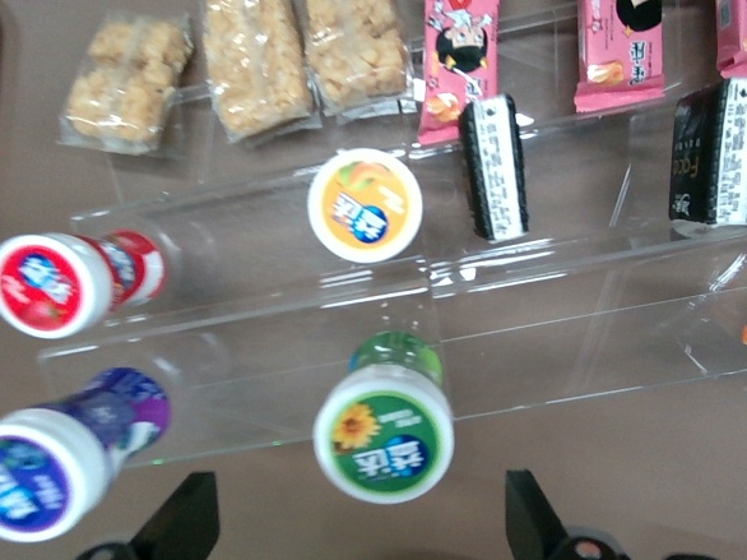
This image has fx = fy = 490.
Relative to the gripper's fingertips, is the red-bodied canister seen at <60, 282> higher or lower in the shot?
higher
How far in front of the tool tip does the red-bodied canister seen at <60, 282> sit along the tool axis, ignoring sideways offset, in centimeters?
10.2 centimeters
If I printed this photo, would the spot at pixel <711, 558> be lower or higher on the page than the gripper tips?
lower
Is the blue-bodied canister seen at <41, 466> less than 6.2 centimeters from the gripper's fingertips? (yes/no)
no
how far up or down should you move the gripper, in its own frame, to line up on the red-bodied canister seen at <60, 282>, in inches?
up 2.1 inches
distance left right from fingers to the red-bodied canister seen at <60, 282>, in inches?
left 6.4 inches
